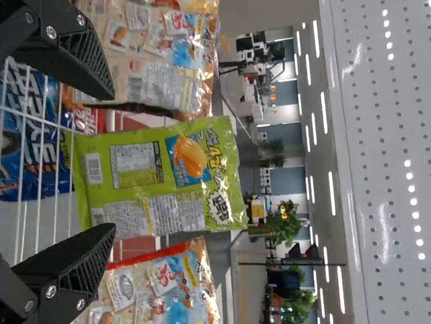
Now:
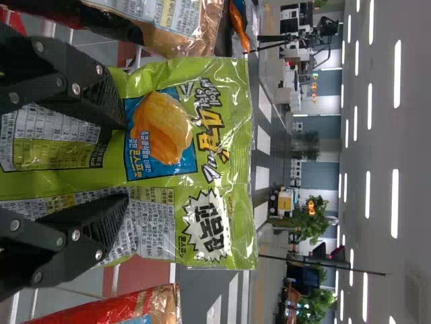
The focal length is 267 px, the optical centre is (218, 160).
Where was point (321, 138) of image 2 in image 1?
[285, 145]
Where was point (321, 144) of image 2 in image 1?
[286, 151]
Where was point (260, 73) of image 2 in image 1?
[222, 89]
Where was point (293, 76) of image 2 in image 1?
[253, 90]
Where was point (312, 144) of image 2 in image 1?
[278, 151]
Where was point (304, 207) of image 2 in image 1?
[276, 213]
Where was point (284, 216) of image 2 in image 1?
[259, 223]
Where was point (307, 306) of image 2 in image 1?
[290, 309]
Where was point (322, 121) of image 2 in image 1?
[284, 129]
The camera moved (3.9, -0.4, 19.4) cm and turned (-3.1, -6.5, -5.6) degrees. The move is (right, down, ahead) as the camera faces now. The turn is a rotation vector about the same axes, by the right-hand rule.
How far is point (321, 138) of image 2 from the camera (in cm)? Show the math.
Match in image 1: (285, 145)
Lens distortion: small
Corrected for the turn = (285, 145) rotated by (3.1, 6.5, 5.6) degrees = (321, 138)
Disparity in x = 321 − 321 = 0 px, too small to triangulate
Depth by eye ≈ 726.7 cm
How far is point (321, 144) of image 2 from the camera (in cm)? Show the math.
Match in image 1: (286, 151)
Lens distortion: small
Corrected for the turn = (286, 151) rotated by (3.1, 6.5, 5.6) degrees = (321, 144)
Disparity in x = 321 − 321 = 0 px, too small to triangulate
Depth by eye ≈ 725.7 cm
